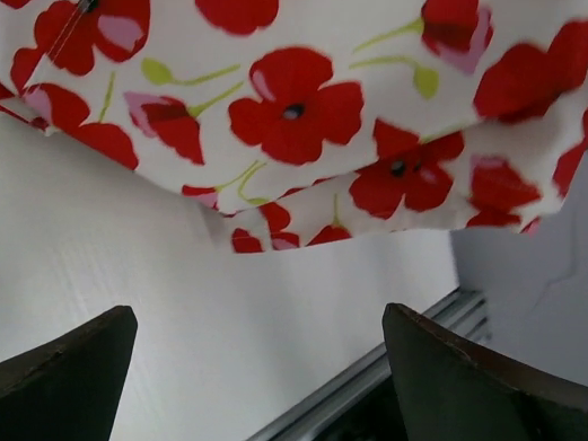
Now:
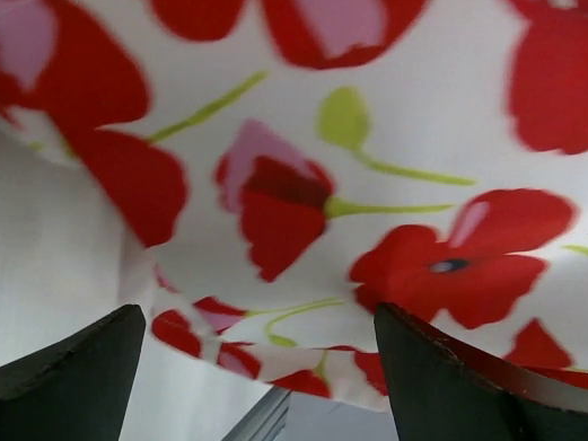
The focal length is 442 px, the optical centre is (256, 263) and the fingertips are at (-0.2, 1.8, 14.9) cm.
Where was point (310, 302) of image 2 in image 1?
[247, 169]
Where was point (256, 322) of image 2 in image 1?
[229, 193]
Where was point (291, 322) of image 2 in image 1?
[250, 186]
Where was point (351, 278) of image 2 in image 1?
[248, 143]
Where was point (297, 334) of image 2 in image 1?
[260, 192]
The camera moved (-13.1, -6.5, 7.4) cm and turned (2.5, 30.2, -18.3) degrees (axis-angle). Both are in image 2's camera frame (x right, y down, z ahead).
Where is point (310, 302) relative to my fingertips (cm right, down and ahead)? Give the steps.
In image 1: (247, 169)
Lens distortion: small
Corrected for the turn = (247, 169) rotated by (-2.5, -30.2, 18.3) degrees = (27, 138)
Disparity in x = 27 - 310 = -283 px
Pixels from centre = 27 - 256 = -229 px
Depth = (focal length · move right - pixels from centre · move ahead) / disparity = (442 · (-13.1) - (-229) · 7.4) / (-283) = (-5790.2 - (-1694.6)) / (-283) = -4095.6 / (-283) = 14.5 cm
Right of the camera = (x - centre x) · depth / focal length = (310 - 256) · 14.5 / 442 = 1.8 cm
Down from the camera = (y - centre y) · depth / focal length = (302 - 263) · 14.5 / 442 = 1.3 cm
From the fingertips = (right, down, depth) - fingertips = (1.8, 1.3, 14.5) - (-0.2, 1.8, 14.9) = (2.0, -0.5, -0.4) cm
Between the fingers? yes
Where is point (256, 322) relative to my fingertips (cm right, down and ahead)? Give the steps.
In image 1: (229, 193)
Lens distortion: small
Corrected for the turn = (229, 193) rotated by (-2.5, -30.2, 18.3) degrees = (-5, 154)
Disparity in x = -5 - 256 = -261 px
Pixels from centre = -5 - 256 = -261 px
Depth = (focal length · move right - pixels from centre · move ahead) / disparity = (442 · (-13.1) - (-261) · 7.4) / (-261) = (-5790.2 - (-1931.4)) / (-261) = -3858.8 / (-261) = 14.8 cm
Right of the camera = (x - centre x) · depth / focal length = (256 - 256) · 14.8 / 442 = 0.0 cm
Down from the camera = (y - centre y) · depth / focal length = (322 - 263) · 14.8 / 442 = 2.0 cm
From the fingertips = (right, down, depth) - fingertips = (0.0, 2.0, 14.8) - (-0.2, 1.8, 14.9) = (0.2, 0.2, -0.1) cm
Between the fingers? yes
